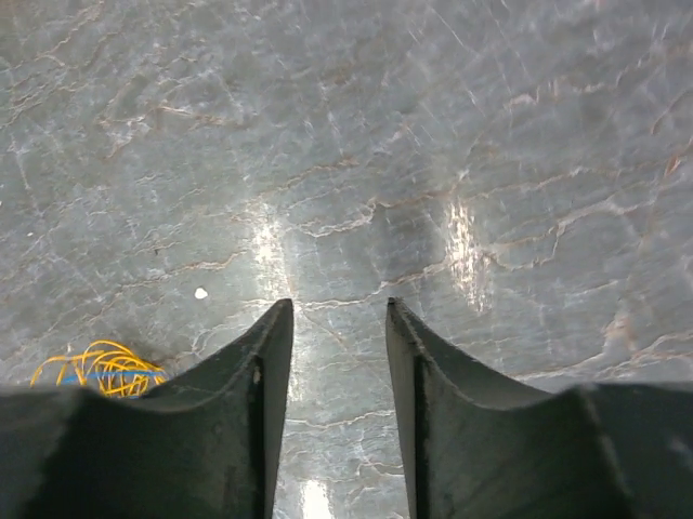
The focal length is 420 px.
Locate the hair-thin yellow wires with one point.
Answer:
(97,366)

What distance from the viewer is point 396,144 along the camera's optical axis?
211 millimetres

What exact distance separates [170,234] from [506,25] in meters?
0.201

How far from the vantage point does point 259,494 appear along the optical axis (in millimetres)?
86

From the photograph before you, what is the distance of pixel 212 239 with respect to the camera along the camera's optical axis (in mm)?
234

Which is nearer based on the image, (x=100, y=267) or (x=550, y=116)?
(x=550, y=116)

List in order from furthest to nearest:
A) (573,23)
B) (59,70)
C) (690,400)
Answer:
(59,70) → (573,23) → (690,400)

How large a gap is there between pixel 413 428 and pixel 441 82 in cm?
16.7

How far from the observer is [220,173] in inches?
8.93

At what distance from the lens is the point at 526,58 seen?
0.196m

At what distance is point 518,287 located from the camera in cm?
21.4

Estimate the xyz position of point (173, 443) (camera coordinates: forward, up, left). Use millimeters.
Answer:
(48, -21, 19)

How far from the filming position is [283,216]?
0.740 ft

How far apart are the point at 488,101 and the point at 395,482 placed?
213mm

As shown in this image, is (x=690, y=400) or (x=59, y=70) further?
(x=59, y=70)

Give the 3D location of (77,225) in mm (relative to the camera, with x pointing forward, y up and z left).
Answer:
(245, 20, 156)

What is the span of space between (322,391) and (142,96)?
0.622 ft

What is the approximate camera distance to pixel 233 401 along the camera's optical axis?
0.070 meters
